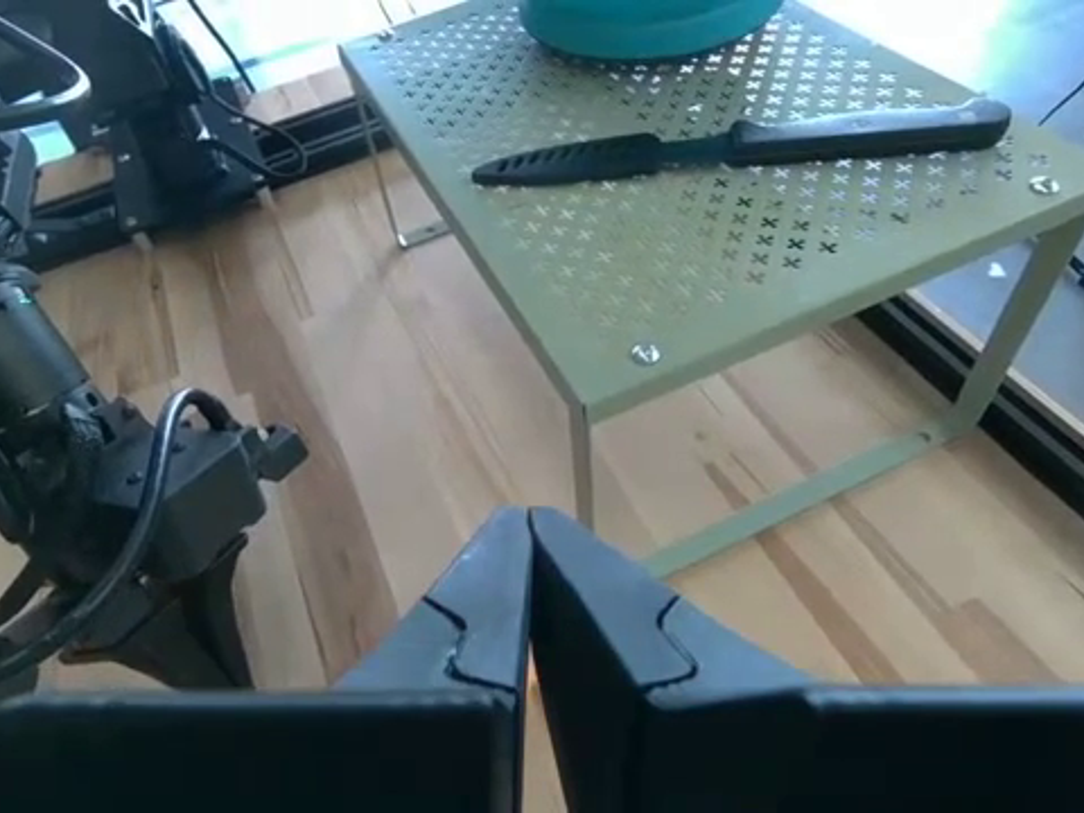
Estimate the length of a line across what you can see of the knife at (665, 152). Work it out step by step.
Physical size ≈ 21.6 cm
Opposite edges: (474, 171), (1009, 120)
Apparent size = √((1009 − 474)² + (171 − 120)²) = 537 px
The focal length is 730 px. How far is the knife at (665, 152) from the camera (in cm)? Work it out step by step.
Distance from the camera = focal length × physical size / apparent size = 730 × 21.6 / 537 = 29.4 cm
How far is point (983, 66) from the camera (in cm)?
201.6
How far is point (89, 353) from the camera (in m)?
0.531
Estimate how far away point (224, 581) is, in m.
0.308
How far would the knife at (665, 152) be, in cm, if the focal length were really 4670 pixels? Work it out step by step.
Distance from the camera = focal length × physical size / apparent size = 4670 × 21.6 / 537 = 187.8 cm
